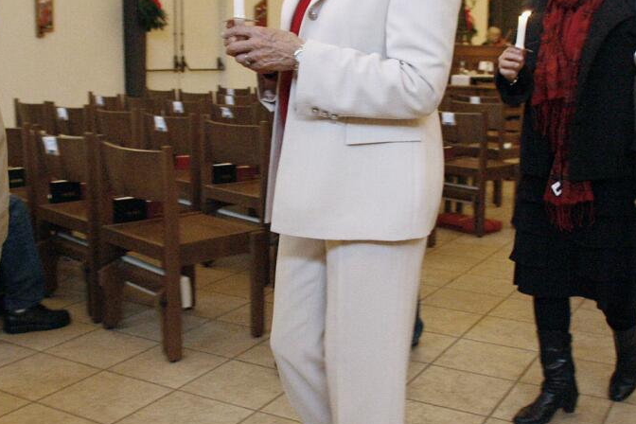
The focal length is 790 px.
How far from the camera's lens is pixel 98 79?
8.68 m

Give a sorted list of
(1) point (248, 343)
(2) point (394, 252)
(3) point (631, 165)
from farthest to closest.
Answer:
(1) point (248, 343) > (3) point (631, 165) > (2) point (394, 252)

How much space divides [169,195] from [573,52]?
143cm

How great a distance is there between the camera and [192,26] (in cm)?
987

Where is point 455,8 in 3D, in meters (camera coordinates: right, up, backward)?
(0.24, 0.36, -1.39)

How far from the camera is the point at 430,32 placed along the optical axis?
1.34 meters

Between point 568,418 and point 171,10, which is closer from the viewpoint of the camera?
point 568,418

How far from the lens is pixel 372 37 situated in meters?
1.39

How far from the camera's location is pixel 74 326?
3.31m

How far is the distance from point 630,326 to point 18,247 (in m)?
2.28

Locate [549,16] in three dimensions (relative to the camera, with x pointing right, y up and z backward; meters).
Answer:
(0.67, 0.57, -2.29)

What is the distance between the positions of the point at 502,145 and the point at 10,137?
3262 mm

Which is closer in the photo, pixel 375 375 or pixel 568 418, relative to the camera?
pixel 375 375

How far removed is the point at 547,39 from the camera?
227cm

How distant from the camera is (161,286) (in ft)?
10.0

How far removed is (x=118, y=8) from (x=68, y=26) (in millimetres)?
835

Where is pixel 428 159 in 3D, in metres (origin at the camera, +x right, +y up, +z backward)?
(0.20, 0.10, -1.44)

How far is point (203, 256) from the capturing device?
10.1ft

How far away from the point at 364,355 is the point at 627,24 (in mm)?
1256

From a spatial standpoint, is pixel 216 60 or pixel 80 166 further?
pixel 216 60

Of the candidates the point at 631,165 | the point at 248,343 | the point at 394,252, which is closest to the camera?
the point at 394,252

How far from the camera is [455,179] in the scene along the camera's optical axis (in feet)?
19.4

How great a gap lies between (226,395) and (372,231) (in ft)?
4.60
